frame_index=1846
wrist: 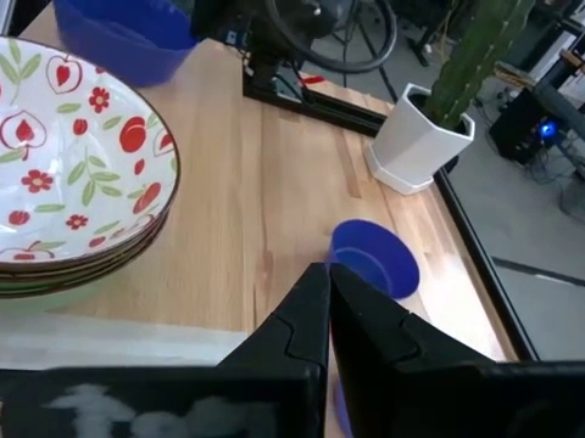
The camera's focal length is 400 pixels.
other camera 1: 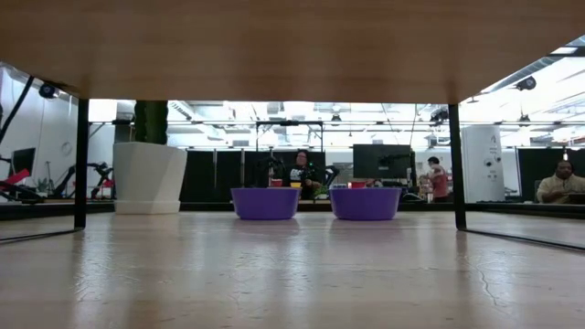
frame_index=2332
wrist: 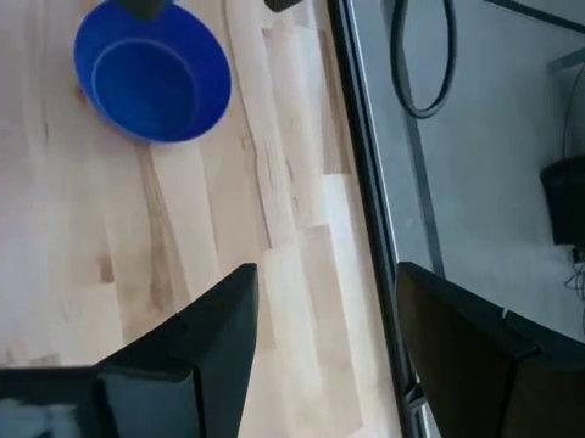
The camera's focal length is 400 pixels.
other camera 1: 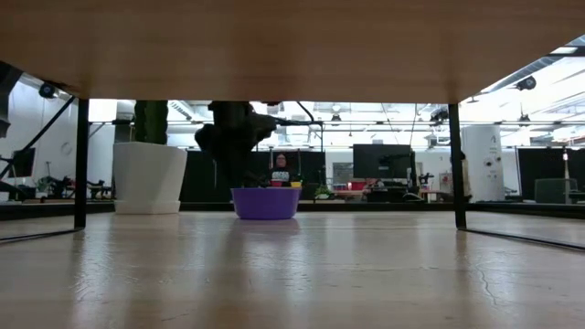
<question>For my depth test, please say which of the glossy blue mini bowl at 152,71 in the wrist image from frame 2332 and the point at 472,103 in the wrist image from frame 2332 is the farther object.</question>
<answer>The point at 472,103 in the wrist image from frame 2332.</answer>
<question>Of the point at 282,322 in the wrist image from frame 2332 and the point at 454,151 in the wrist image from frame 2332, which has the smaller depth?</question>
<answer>The point at 282,322 in the wrist image from frame 2332.</answer>
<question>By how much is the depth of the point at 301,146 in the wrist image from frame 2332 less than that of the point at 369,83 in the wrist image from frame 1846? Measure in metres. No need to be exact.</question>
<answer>3.0 m.</answer>
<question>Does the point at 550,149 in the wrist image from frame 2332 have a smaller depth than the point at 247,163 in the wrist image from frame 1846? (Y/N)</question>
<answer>N.</answer>
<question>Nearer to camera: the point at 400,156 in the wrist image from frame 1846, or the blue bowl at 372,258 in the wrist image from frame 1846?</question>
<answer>The blue bowl at 372,258 in the wrist image from frame 1846.</answer>
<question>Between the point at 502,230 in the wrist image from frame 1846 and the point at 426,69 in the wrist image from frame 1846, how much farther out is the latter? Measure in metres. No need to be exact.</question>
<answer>Approx. 1.5 m.</answer>
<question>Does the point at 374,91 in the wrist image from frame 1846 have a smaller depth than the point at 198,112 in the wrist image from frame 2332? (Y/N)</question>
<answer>N.</answer>
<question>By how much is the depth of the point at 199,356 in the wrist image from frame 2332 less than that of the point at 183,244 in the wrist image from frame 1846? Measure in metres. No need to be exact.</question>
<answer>0.2 m.</answer>
